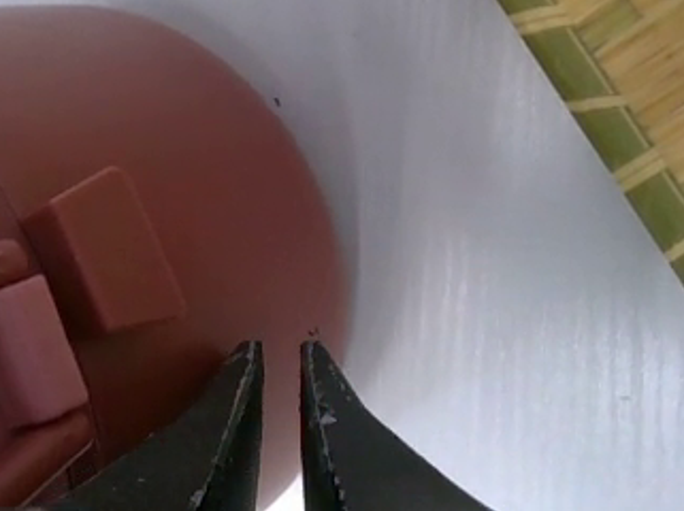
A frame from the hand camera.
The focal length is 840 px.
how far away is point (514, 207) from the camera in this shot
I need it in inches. 7 in.
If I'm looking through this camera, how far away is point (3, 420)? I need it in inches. 4 in.
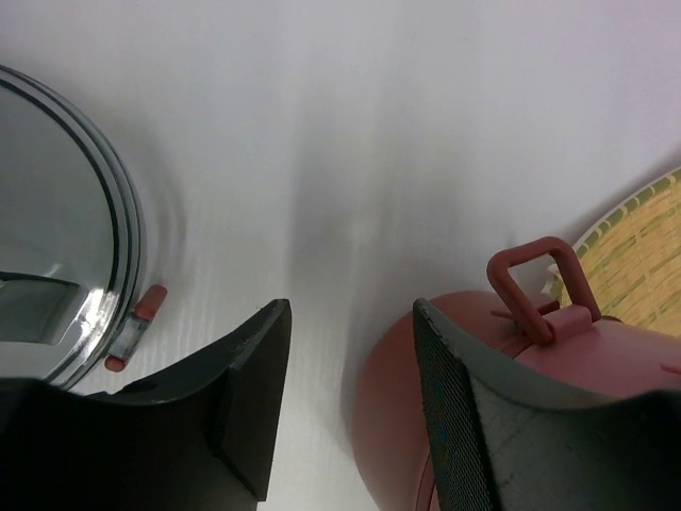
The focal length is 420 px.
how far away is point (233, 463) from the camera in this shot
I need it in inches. 3 in.
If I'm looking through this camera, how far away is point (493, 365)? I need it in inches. 3 in.
